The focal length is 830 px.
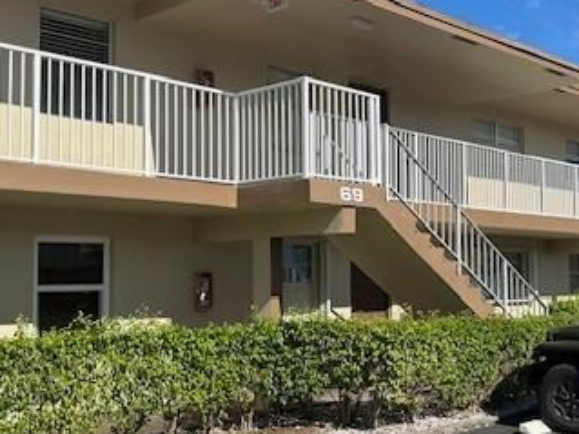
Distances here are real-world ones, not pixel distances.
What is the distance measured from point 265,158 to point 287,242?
11.4 feet

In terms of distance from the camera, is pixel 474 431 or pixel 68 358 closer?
pixel 68 358

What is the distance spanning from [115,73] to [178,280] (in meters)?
3.39

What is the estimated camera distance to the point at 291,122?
10580 mm

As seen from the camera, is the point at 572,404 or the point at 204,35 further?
the point at 204,35

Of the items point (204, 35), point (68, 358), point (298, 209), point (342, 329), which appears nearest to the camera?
point (68, 358)

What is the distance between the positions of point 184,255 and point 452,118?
694 centimetres

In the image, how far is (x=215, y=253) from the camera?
1294 centimetres

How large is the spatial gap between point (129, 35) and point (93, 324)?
16.5ft

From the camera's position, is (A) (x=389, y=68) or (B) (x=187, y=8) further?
(A) (x=389, y=68)

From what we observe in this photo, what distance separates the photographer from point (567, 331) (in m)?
9.08

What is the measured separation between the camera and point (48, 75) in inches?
397

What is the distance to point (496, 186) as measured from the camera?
1411 cm

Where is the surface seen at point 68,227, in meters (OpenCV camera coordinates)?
(-2.83, 0.14, 11.21)

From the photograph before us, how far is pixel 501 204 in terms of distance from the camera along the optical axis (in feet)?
46.6

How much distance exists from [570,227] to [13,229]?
1013cm

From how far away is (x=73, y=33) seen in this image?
11.3 m

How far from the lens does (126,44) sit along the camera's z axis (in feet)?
38.4

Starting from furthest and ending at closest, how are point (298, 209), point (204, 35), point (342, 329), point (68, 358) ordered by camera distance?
point (204, 35)
point (298, 209)
point (342, 329)
point (68, 358)

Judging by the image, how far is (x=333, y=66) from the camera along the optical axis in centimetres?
1408

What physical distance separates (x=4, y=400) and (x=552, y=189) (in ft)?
36.9

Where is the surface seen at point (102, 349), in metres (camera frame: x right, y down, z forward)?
(-1.68, 1.21, 7.83)

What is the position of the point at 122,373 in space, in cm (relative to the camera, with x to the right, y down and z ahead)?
(-152, 144, 791)
